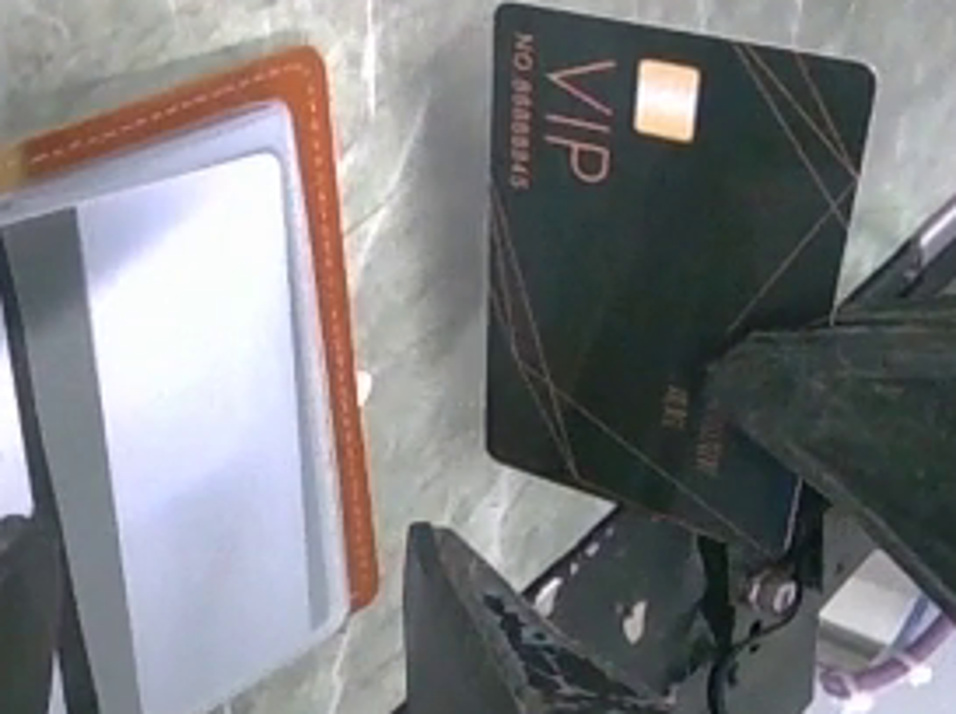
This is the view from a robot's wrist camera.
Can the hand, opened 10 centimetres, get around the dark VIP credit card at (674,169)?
Yes
